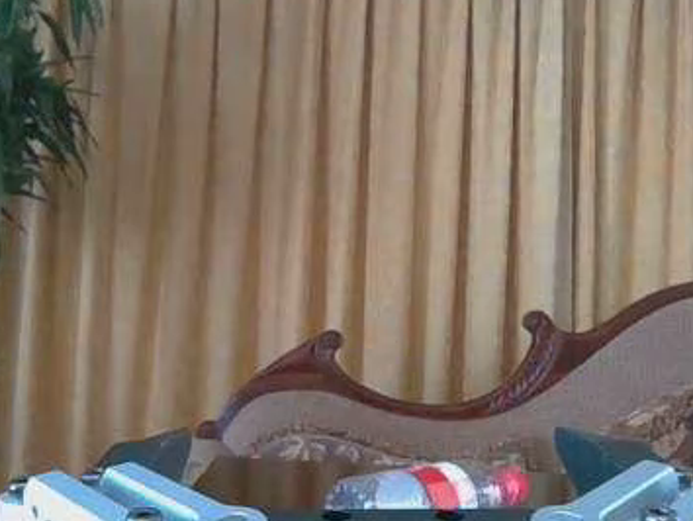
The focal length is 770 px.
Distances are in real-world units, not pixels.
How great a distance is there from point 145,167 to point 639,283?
1.703 metres

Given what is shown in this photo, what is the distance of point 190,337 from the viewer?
258.1 centimetres

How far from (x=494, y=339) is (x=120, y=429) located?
1.257 m

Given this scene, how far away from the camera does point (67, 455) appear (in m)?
2.512

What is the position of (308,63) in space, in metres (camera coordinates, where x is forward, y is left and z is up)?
(2.597, 0.129, 0.663)

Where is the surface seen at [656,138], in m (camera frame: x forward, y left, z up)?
(2.620, -1.053, 0.415)

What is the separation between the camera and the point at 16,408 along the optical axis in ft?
8.205

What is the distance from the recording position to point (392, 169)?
2.577m

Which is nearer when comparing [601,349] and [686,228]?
[601,349]

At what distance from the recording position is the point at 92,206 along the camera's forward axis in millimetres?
2573

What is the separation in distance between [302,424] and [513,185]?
44.59 inches

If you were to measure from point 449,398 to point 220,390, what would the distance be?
765 mm

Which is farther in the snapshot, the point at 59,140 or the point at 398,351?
the point at 398,351

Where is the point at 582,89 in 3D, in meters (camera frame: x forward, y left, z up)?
(2.596, -0.793, 0.576)

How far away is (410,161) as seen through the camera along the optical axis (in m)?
2.575

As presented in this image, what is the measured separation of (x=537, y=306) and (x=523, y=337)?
11.0 centimetres

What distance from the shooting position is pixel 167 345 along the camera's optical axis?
8.467 feet

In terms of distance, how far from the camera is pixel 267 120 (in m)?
2.592

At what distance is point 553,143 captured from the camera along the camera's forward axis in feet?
8.334

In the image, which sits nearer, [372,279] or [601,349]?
[601,349]

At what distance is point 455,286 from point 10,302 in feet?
4.853
